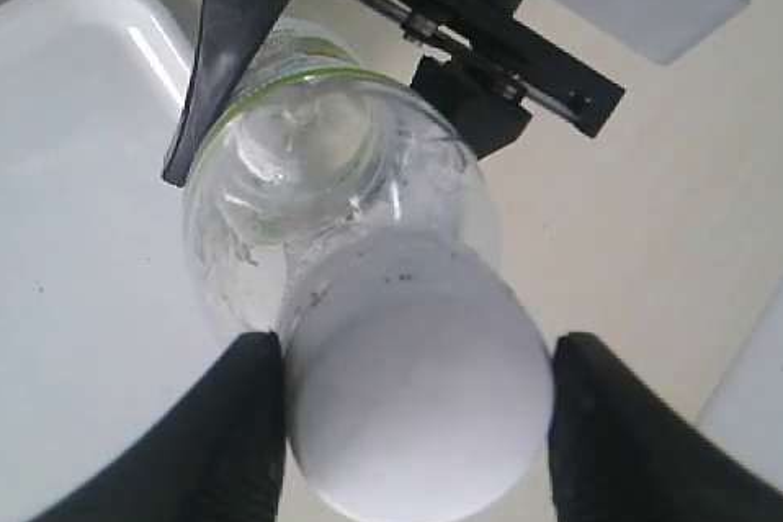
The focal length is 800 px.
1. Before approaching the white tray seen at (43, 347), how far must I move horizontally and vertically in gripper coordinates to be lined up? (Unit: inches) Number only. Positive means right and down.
-5.3, 3.6
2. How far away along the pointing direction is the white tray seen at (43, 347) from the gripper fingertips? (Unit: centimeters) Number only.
15.9
